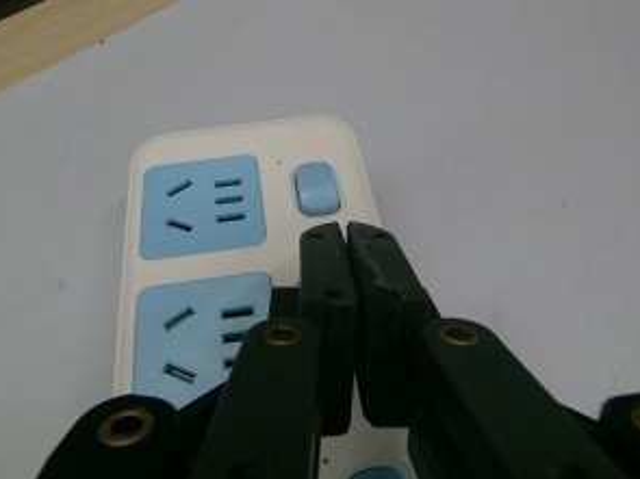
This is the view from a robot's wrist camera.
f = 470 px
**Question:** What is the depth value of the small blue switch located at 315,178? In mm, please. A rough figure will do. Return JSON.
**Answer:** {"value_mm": 136}

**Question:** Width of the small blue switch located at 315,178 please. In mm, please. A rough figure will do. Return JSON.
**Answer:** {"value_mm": 10}

